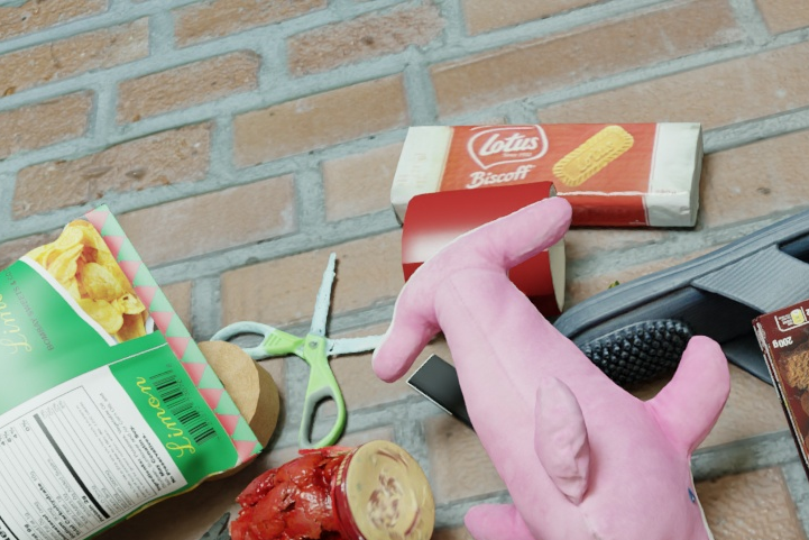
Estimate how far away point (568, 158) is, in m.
0.731
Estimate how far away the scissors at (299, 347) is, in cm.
73.0
